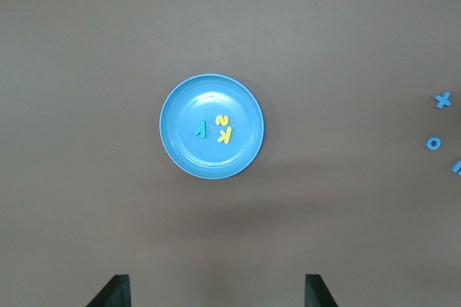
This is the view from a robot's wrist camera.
Viewed through the wrist-mounted camera, the blue plate at pixel column 212, row 121 is displaced vertically from the gripper's boresight by twelve centimetres up.
Measured from the camera, the blue plate at pixel column 212, row 121 is fifty-seven centimetres away.
Measured left/right from the fingertips, the blue plate at pixel column 212, row 121 sits four centimetres left.
